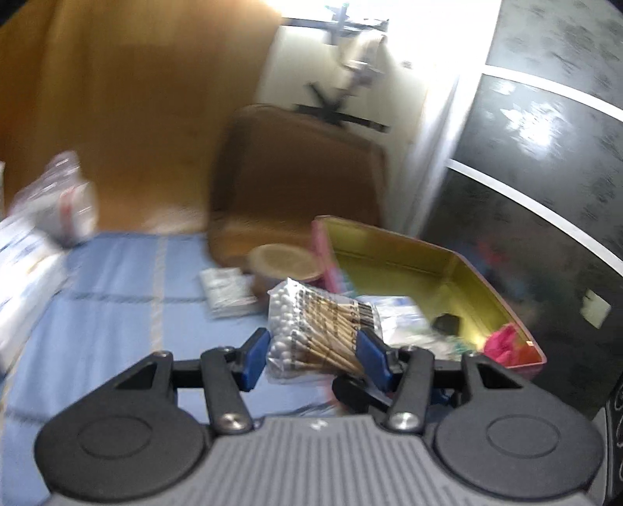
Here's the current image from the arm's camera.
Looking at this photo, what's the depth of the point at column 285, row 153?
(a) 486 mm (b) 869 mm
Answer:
a
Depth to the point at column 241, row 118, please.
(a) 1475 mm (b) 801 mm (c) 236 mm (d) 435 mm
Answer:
d
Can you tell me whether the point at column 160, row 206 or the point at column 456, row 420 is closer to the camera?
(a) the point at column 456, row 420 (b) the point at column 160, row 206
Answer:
a
